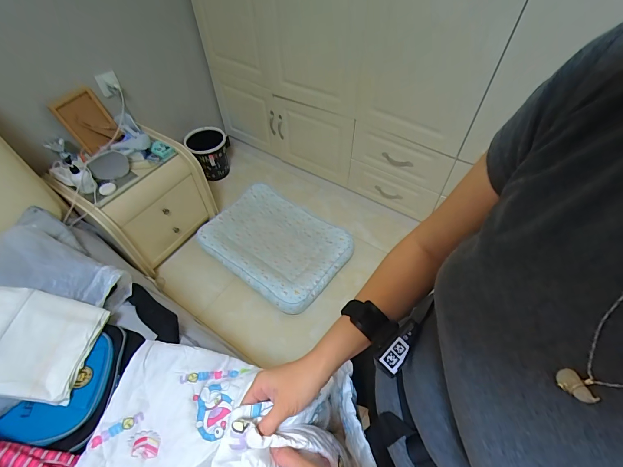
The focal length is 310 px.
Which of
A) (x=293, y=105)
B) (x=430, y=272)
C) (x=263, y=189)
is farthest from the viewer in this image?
(x=263, y=189)

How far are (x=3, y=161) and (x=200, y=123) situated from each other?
42.66 inches

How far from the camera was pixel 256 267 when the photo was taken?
1521 mm

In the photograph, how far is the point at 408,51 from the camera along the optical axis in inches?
40.27

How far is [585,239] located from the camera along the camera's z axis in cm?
18.5

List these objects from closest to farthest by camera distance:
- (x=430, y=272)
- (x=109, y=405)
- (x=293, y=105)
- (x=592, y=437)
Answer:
(x=592, y=437) < (x=430, y=272) < (x=109, y=405) < (x=293, y=105)

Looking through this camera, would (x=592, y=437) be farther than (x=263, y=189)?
No

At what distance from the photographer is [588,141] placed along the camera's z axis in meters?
0.20

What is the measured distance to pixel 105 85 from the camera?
1399 millimetres

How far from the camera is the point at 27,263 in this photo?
82.3cm

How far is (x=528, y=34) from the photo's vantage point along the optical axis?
0.90 metres

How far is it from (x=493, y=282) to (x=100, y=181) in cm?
151.9

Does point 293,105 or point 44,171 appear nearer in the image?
point 44,171

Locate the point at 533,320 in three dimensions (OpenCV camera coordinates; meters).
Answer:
(0.147, 0.058, 0.204)

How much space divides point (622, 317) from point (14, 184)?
1544 mm

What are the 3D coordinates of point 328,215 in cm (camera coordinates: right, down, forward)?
(10.2, -11.0, 182.9)

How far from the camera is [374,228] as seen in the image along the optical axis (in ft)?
5.47

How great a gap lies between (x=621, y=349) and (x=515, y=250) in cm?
8.2

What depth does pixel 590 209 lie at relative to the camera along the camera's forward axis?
0.19 m

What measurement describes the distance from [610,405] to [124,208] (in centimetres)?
144.6

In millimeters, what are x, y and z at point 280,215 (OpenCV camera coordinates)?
(-176, -98, 1720)

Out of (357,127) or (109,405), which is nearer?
(109,405)

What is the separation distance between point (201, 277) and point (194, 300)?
11.4cm
